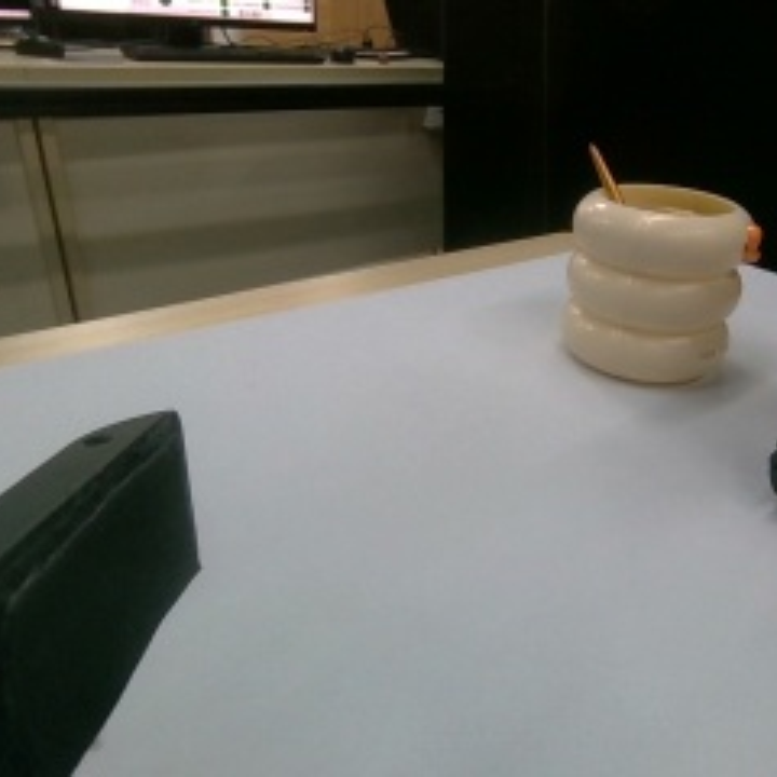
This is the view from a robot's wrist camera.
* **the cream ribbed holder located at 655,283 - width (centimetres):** 9.8
